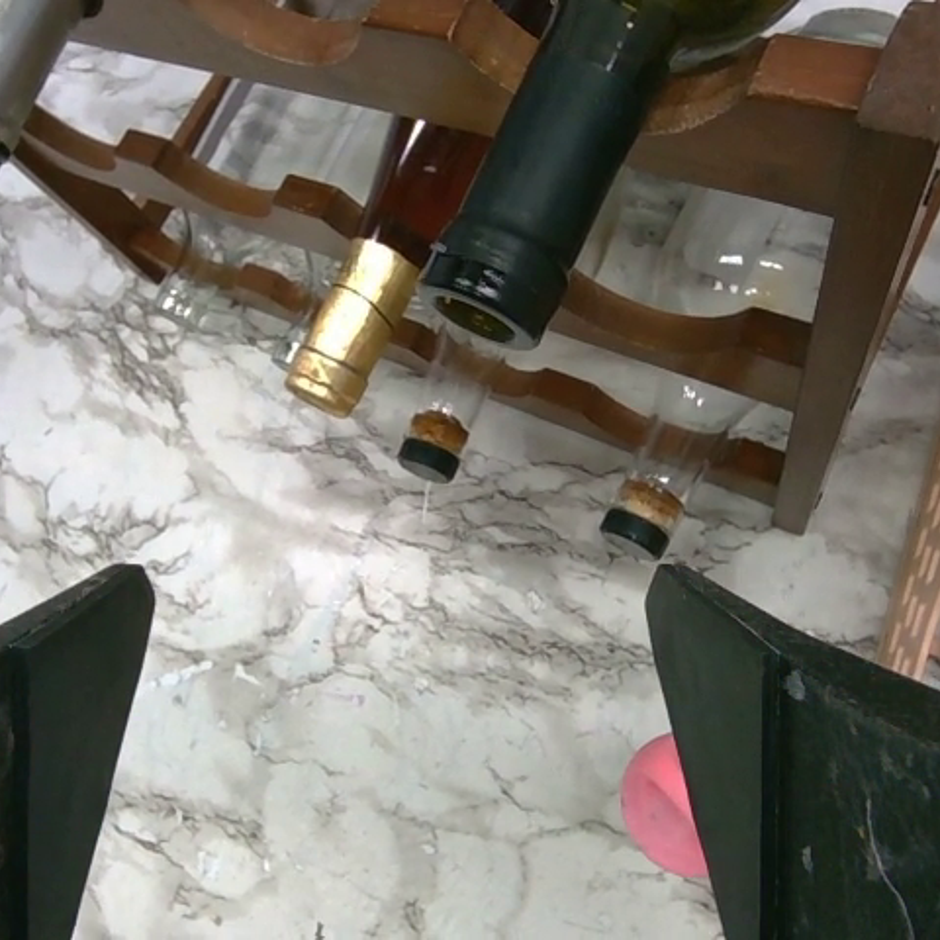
Question: How much lateral travel brings the tool tip in line with the bottle at pixel (613, 44)?
A: right: 4.3 centimeters
B: left: 4.3 centimeters
Answer: A

Question: how far forward along the approach axis is the bottle at pixel (613, 44) relative to the finger tips
A: 3.4 centimeters
B: 5.8 centimeters
C: 2.0 centimeters
D: 10.0 centimeters
Answer: D

